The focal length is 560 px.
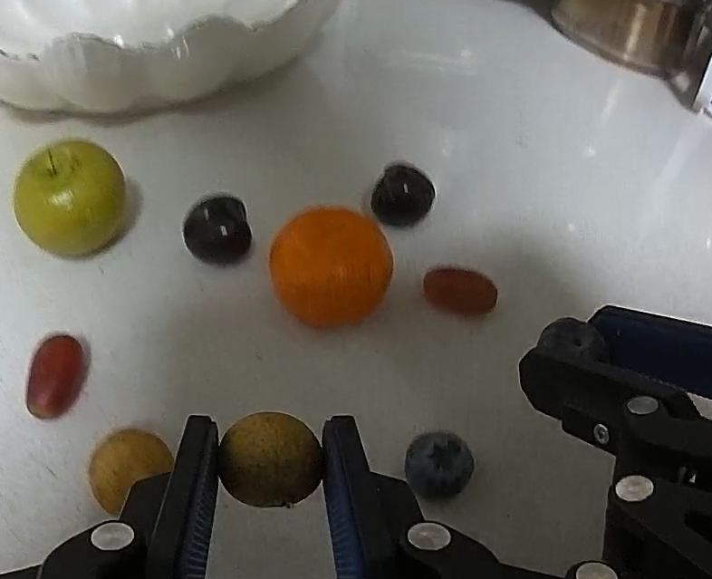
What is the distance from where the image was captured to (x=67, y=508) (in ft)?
0.484

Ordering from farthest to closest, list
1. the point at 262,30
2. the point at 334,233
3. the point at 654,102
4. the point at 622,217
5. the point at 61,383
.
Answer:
the point at 654,102
the point at 622,217
the point at 262,30
the point at 334,233
the point at 61,383

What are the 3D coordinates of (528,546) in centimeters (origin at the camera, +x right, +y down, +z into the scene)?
(5.8, 8.2, 16.1)

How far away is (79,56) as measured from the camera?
21.7 centimetres

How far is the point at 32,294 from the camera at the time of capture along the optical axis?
201 millimetres

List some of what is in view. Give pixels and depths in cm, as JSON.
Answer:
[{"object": "dark round plum", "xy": [217, 230], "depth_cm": 21.0}, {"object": "round orange", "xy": [331, 266], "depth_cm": 19.1}, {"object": "round green apple", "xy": [70, 198], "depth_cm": 19.0}, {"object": "brownish round longan", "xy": [272, 459], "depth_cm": 10.9}, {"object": "white scalloped ceramic bowl", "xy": [140, 20], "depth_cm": 37.9}]

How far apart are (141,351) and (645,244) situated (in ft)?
0.831

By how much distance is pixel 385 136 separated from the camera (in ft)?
0.995

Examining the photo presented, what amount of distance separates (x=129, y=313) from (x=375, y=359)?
0.095 metres

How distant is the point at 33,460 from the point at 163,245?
108mm

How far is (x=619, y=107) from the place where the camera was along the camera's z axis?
15.03 inches

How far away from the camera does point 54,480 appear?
15.3cm

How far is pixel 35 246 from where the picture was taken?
0.716 feet

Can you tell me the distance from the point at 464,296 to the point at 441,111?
16.0cm

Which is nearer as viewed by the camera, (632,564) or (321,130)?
(632,564)

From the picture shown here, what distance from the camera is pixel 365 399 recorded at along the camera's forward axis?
0.191 metres

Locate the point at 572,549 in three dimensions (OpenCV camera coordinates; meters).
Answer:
(0.074, 0.085, 0.161)

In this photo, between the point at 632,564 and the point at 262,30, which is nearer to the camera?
the point at 632,564
